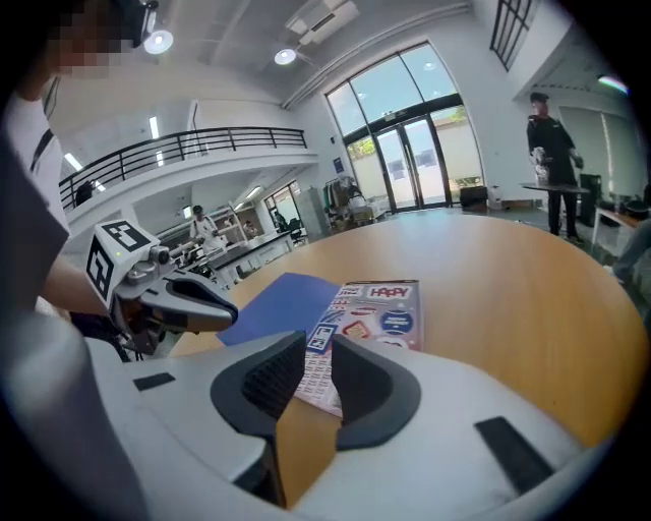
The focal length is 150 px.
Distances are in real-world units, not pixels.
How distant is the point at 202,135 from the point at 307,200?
3576 millimetres

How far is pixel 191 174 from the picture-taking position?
2.224 m

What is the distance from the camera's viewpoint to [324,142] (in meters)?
4.046

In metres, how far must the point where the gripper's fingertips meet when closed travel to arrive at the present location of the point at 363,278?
0.238

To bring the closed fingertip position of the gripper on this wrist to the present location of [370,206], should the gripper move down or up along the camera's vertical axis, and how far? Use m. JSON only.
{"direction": "up", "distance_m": 1.325}

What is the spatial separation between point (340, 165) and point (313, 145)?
1.210m

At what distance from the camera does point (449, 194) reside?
9.555 ft

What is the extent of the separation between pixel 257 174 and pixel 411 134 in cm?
422.1

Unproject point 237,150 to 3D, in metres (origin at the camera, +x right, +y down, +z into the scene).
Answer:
(-2.028, -2.592, 2.988)

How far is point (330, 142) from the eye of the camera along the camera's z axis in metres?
3.954

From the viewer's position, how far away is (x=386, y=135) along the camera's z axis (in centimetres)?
319.5

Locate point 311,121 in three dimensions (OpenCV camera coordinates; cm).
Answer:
(-30.1, -427.5, 389.2)

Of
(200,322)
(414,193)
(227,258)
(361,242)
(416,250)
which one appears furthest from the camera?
(414,193)

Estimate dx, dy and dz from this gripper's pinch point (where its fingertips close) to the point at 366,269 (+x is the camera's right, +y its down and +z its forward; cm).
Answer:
(11.4, -2.4, 24.6)

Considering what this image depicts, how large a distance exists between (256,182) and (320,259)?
5384mm

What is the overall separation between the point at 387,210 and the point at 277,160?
10.983 feet

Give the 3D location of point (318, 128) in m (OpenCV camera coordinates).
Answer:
(-0.075, -3.949, 3.896)

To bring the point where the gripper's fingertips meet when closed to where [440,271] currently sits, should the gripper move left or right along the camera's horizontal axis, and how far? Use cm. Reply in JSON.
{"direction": "right", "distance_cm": 23.4}

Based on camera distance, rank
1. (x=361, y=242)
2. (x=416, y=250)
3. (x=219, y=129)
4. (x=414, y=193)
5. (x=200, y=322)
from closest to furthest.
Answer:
(x=200, y=322) → (x=416, y=250) → (x=361, y=242) → (x=219, y=129) → (x=414, y=193)

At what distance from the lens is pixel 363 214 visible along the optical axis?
145.92 inches

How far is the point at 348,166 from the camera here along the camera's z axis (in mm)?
4039

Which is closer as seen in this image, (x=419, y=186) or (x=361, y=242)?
(x=361, y=242)

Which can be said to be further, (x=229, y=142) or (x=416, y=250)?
(x=229, y=142)

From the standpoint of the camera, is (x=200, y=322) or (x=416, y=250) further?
(x=416, y=250)

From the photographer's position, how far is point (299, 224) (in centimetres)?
580.7

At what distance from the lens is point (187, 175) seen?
7.114 ft

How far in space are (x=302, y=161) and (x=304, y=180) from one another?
1130 mm
